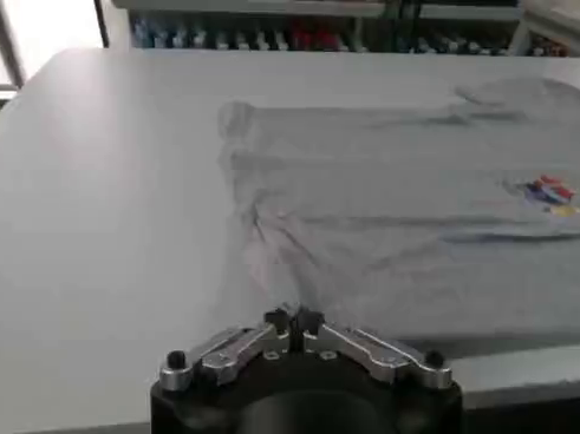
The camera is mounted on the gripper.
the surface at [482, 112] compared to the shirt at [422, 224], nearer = shirt at [422, 224]
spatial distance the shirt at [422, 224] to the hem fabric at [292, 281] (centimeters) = 13.7
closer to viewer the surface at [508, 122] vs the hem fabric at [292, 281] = hem fabric at [292, 281]
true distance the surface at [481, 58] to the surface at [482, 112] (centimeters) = 26.9
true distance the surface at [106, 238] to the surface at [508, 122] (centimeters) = 49.6
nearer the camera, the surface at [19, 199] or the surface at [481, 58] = surface at [19, 199]
